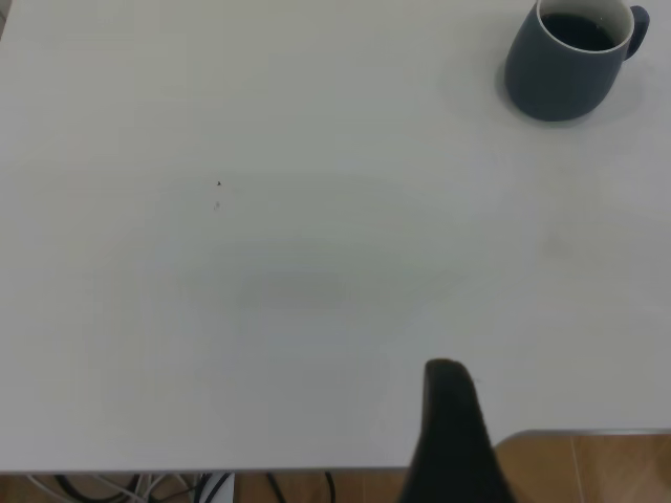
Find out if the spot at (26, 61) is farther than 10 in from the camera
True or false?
True
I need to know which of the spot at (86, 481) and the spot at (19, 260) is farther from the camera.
spot at (86, 481)
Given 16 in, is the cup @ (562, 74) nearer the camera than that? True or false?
False
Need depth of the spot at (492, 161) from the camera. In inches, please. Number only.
22.7
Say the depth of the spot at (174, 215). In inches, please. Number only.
21.5
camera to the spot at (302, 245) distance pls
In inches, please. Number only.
21.2
